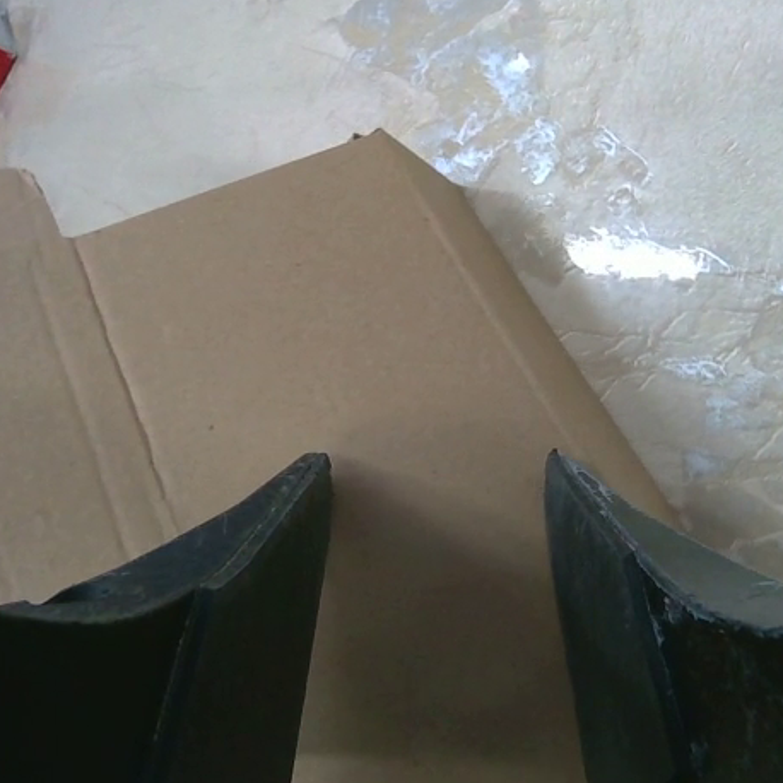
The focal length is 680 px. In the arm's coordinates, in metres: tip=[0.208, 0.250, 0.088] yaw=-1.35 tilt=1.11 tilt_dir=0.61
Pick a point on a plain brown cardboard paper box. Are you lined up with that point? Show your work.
Plain brown cardboard paper box: at (93, 390)
Where the gripper would land if lowered straight down: (448, 468)
Offset right in the image ≈ -0.072 m
Offset up in the image ≈ 0.018 m
Image right, in the arm's axes = (cos(yaw), sin(yaw)) = (cos(-1.35), sin(-1.35)) = (0.219, -0.976)
Image up, in the arm's axes = (-sin(yaw), cos(yaw)) = (0.976, 0.219)
Move = offset right × image right + offset up × image up = -0.072 × (0.219, -0.976) + 0.018 × (0.976, 0.219) = (0.002, 0.074) m
Target = tip + move = (0.208, 0.250) + (0.002, 0.074) = (0.210, 0.324) m
Length of the move = √(0.002² + 0.074²) = 0.074 m
Lined up (within 0.02 m)? 0.074 ≥ 0.02, so no
